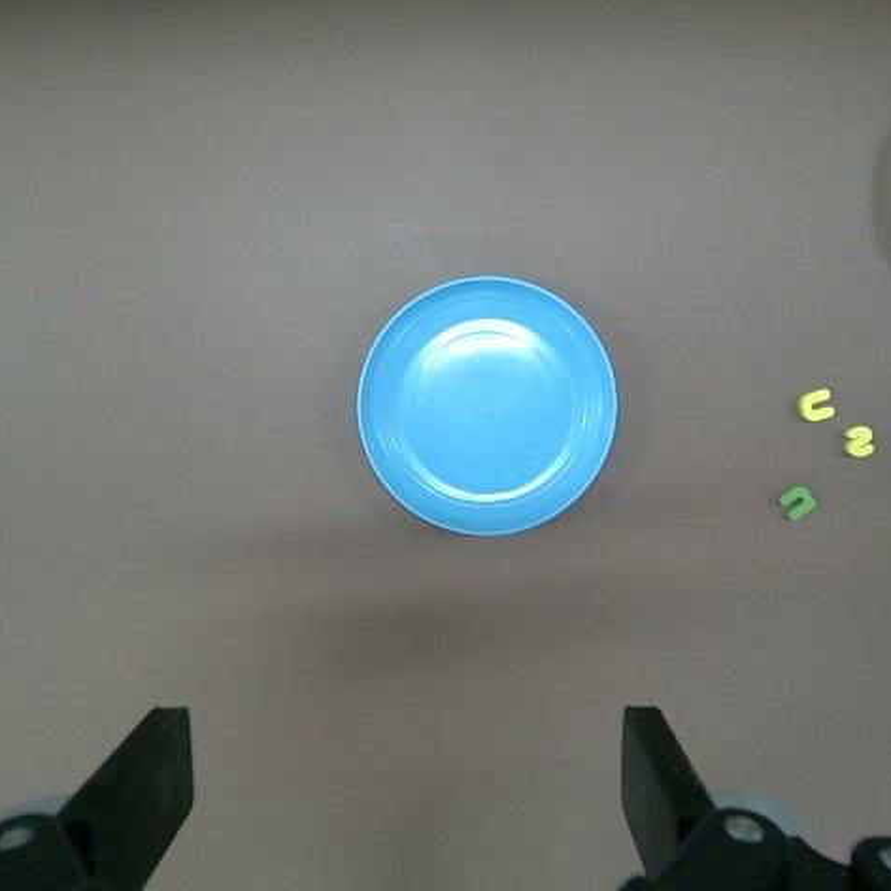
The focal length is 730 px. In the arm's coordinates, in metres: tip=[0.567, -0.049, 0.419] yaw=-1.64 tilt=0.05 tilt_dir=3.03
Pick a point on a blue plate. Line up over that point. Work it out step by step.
Blue plate: pixel (489, 386)
Where the gripper would land: (443, 452)
Offset right in the image ≈ 0.038 m
Offset up in the image ≈ 0.051 m
Image right, in the arm's axes = (cos(yaw), sin(yaw)) = (cos(-1.64), sin(-1.64)) = (-0.069, -0.998)
Image up, in the arm's axes = (-sin(yaw), cos(yaw)) = (0.998, -0.069)
Move = offset right × image right + offset up × image up = 0.038 × (-0.069, -0.998) + 0.051 × (0.998, -0.069) = (0.048, -0.041) m
New position = tip + move = (0.567, -0.049) + (0.048, -0.041) = (0.615, -0.090) m
Length of the move = √(0.048² + (-0.041)²) = 0.063 m
Lined up before moving (within 0.02 m)? 0.063 ≥ 0.02, so no
